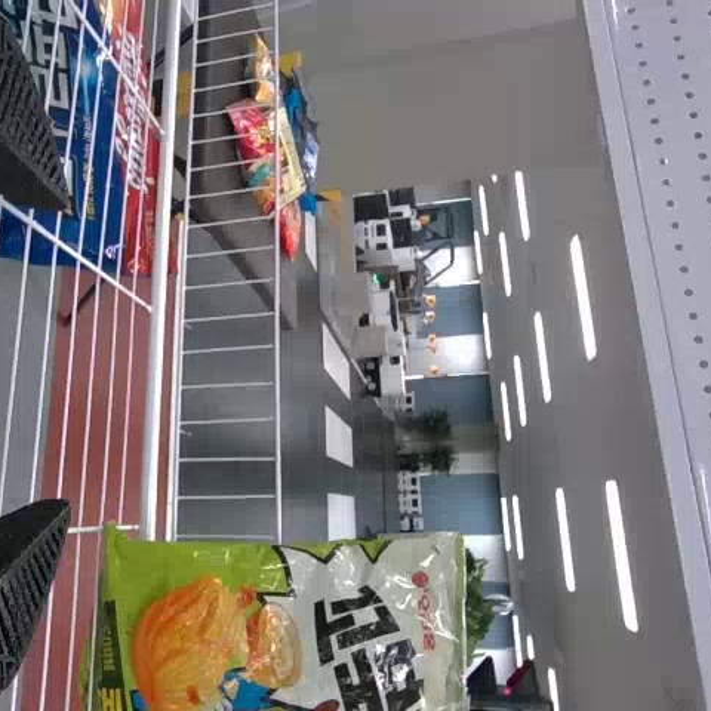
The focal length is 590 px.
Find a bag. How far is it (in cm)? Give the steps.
Location: (350, 625)
Edges: (98, 618), (462, 618)
Apparent size = 462 - 98 = 364 px
Real size ≈ 21.7 cm
Depth = focal length × real size / apparent size = 590 × 21.7 / 364 = 35.2 cm
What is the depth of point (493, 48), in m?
1.763
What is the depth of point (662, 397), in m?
0.340
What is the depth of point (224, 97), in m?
1.225
